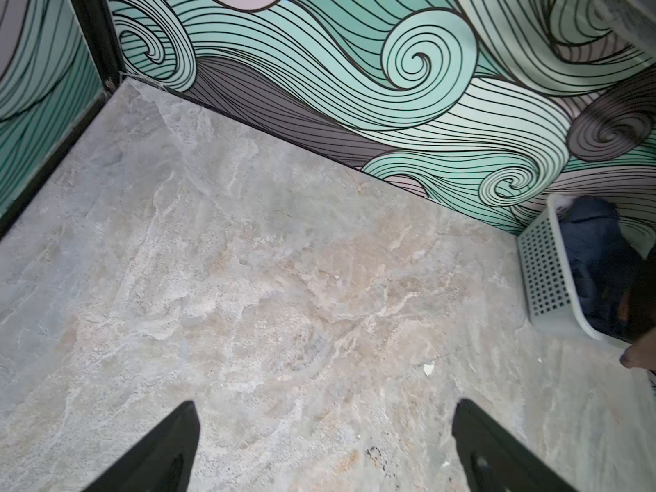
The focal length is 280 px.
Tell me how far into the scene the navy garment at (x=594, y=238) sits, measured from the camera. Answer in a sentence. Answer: From the viewpoint of this photo, the navy garment at (x=594, y=238) is 19.0 in away.
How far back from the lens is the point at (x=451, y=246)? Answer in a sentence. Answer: The depth of the point at (x=451, y=246) is 21.3 in.
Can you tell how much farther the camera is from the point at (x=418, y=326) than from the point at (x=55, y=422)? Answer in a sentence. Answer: How much farther the point at (x=418, y=326) is than the point at (x=55, y=422) from the camera: 7.2 in.
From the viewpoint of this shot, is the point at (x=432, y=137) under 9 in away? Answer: nope
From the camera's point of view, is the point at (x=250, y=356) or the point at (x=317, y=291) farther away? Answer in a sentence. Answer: Of the point at (x=317, y=291) and the point at (x=250, y=356), the one sitting further away is the point at (x=317, y=291).
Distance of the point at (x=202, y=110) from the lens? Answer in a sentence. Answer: Seen from the camera, the point at (x=202, y=110) lies at a depth of 18.3 in.
